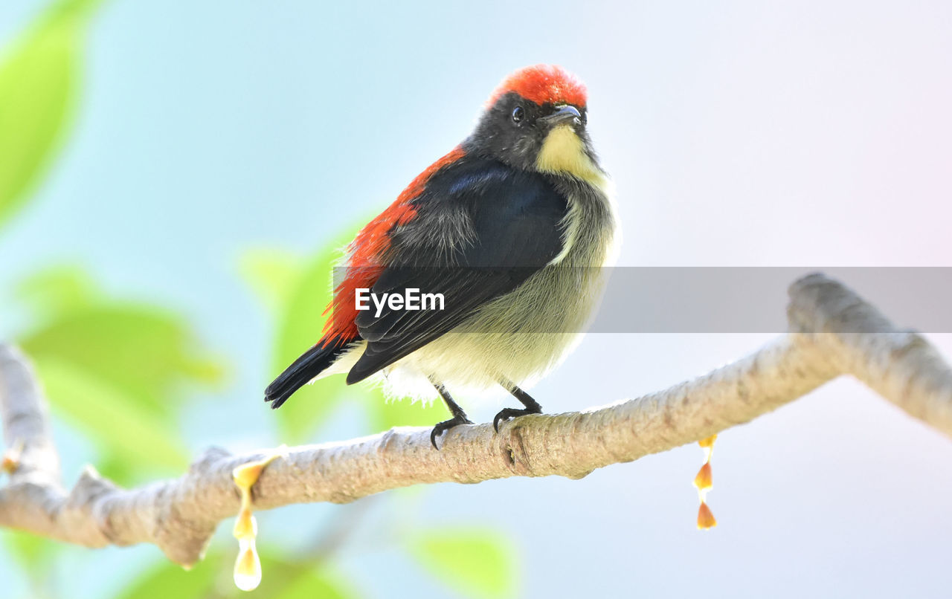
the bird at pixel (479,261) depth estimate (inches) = 9.9
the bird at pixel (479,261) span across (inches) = 1.6
